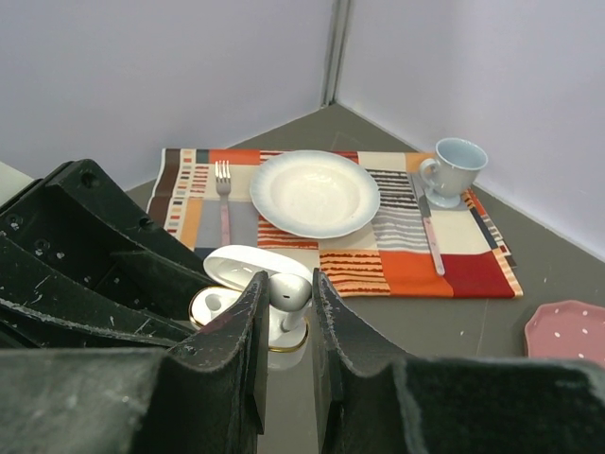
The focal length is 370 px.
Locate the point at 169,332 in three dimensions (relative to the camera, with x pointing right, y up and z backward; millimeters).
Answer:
(-56, -43, -157)

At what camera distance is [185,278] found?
17.8 centimetres

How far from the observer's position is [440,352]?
466 millimetres

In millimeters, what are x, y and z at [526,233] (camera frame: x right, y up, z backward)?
(385, -5, -632)

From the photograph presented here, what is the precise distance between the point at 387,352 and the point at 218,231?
20.25 inches

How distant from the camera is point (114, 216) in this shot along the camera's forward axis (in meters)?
0.172

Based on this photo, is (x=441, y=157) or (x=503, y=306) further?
(x=441, y=157)

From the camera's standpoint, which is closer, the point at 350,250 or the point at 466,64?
the point at 350,250

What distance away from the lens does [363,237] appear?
57.8 cm

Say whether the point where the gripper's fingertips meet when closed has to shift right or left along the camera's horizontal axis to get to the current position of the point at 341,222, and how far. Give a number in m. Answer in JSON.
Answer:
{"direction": "right", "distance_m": 0.064}

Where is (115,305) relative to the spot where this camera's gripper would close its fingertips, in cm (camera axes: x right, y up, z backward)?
(-7.4, -1.2, -0.5)

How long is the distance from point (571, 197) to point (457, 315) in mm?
321

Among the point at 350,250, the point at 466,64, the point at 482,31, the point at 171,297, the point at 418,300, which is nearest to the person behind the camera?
the point at 171,297

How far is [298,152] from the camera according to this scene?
2.152 feet

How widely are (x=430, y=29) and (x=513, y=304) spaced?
0.497 metres

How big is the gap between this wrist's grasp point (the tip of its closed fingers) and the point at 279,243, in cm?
41.2

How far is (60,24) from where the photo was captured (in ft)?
1.523

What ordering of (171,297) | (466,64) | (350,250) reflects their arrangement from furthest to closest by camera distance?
(466,64) → (350,250) → (171,297)

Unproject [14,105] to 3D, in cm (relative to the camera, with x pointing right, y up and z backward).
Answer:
(-37.7, 16.3, -48.0)

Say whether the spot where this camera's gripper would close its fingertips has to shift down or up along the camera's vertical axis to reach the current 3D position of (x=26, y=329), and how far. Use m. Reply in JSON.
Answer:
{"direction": "down", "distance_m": 0.020}

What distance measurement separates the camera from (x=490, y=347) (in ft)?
1.562

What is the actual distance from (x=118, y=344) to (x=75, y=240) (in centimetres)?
5.7

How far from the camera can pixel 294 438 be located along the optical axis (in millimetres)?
66

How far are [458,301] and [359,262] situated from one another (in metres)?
0.148

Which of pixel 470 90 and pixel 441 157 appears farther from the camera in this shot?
pixel 470 90

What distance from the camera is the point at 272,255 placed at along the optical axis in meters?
0.163

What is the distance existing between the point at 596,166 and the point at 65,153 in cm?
82.6
